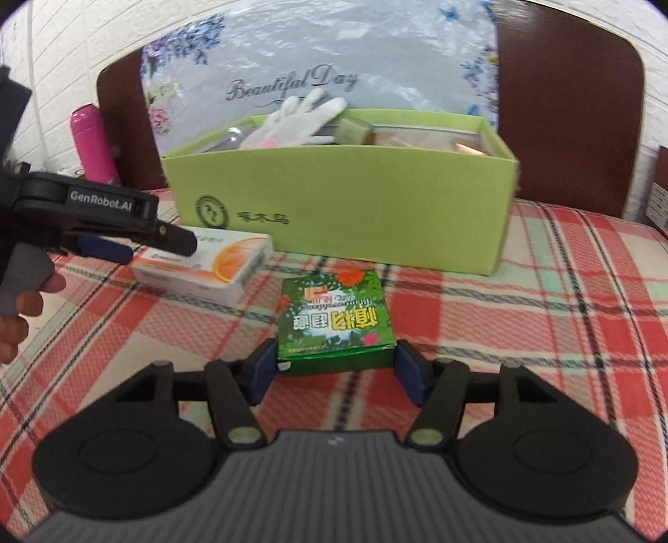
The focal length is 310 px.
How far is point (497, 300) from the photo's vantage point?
0.188 meters

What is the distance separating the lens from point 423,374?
98 mm

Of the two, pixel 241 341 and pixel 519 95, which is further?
pixel 519 95

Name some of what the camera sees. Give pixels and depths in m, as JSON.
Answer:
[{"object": "medicine box", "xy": [209, 263], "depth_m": 0.214}, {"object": "small green box", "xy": [336, 322], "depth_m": 0.140}, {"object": "white glove", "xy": [301, 121], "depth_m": 0.272}, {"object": "light green carton", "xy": [342, 201], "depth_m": 0.204}]

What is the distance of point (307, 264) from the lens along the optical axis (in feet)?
0.769

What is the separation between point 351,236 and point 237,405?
0.544 ft

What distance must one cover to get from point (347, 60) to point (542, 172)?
257 millimetres

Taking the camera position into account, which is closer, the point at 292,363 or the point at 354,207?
the point at 292,363

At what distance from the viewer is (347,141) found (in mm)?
229

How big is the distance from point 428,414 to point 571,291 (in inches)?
7.76

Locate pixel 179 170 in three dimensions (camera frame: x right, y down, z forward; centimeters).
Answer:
(-13.1, -8.4, 23.0)

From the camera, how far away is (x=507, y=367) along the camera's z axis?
0.084 meters

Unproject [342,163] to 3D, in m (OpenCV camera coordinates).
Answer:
(0.005, -0.067, 0.187)

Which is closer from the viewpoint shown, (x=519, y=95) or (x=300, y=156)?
(x=300, y=156)

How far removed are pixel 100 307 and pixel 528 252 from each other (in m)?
0.370

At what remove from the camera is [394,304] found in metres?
0.194

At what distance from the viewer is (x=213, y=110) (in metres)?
0.356

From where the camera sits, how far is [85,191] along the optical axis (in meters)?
0.110
